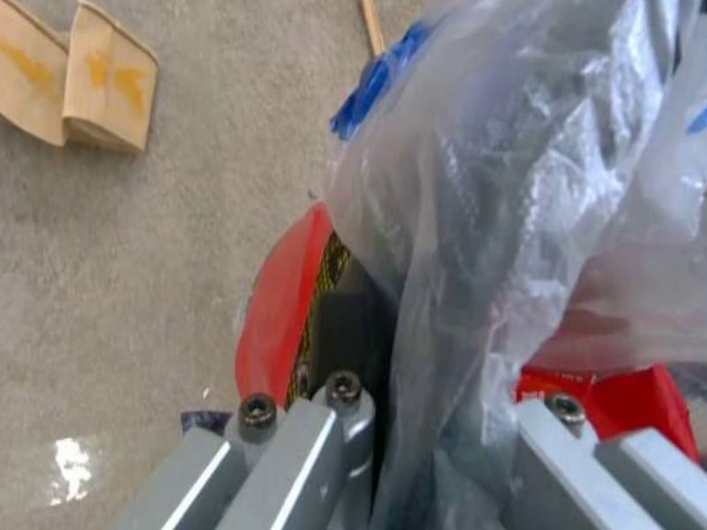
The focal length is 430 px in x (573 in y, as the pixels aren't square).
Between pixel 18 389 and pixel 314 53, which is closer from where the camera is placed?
pixel 18 389

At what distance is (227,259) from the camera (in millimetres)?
445

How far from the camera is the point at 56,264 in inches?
15.24

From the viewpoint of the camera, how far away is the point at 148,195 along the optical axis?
1.388 ft

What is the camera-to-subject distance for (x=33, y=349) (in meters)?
0.373

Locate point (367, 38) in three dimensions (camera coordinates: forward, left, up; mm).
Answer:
(532, -16, 208)

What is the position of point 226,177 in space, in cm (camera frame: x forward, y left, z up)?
(45.3, 13.5, 7.0)

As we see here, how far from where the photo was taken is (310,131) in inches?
19.49

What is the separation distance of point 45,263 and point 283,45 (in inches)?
11.69

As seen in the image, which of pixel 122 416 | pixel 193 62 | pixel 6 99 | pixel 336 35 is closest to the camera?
pixel 6 99

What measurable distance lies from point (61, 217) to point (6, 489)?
0.612 feet

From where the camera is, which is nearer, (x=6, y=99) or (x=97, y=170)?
(x=6, y=99)

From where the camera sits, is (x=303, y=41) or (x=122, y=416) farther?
(x=303, y=41)

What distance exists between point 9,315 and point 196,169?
0.640ft

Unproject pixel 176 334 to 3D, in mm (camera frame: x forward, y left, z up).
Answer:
(419, 176, -52)

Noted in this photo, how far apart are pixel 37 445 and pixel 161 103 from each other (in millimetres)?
269

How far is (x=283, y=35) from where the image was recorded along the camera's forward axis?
49.3 centimetres

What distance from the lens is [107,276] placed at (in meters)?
0.402

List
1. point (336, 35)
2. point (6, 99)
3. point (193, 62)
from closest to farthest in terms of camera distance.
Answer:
point (6, 99), point (193, 62), point (336, 35)

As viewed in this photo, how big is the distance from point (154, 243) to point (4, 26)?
17.5cm

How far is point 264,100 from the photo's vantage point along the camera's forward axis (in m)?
0.477

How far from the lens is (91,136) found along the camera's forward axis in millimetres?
372

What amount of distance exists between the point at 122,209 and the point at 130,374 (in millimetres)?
121
